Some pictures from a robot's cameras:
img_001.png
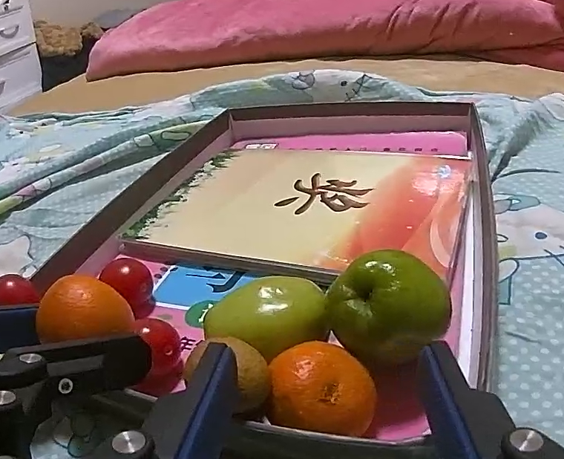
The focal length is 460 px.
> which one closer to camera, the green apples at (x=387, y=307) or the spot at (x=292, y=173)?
the green apples at (x=387, y=307)
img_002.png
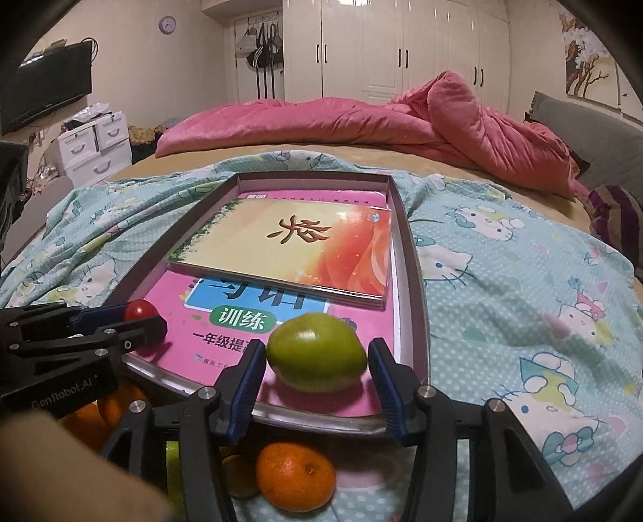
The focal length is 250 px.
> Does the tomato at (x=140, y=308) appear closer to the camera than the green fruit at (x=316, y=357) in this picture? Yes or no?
no
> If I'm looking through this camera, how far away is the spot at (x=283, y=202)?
about 28.6 cm
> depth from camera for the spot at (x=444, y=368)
about 13.8 cm
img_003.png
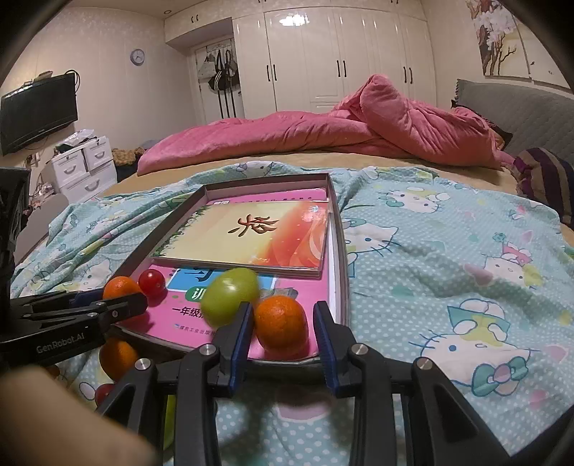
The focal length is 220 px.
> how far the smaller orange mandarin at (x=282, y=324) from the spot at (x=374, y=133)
about 68.1 cm
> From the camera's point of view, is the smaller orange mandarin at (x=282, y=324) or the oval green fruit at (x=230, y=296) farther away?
the oval green fruit
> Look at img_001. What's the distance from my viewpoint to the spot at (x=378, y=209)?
about 26.1 cm
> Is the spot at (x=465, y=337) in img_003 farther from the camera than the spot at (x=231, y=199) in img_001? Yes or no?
no
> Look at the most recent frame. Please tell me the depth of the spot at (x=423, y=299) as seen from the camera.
about 16.4 cm
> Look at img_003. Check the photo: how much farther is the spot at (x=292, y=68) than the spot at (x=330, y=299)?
about 169.8 cm
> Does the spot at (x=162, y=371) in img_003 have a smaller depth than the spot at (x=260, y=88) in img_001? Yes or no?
yes
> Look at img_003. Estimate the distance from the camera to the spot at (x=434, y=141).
about 46.2 cm
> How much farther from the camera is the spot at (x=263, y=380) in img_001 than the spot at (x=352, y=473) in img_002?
4.3 cm
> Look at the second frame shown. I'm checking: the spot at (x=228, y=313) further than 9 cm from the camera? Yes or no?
yes
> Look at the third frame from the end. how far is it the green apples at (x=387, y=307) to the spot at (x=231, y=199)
about 17.7 cm
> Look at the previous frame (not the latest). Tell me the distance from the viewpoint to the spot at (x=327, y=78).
about 185.9 cm
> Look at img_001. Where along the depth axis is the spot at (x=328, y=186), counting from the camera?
about 29.4 cm
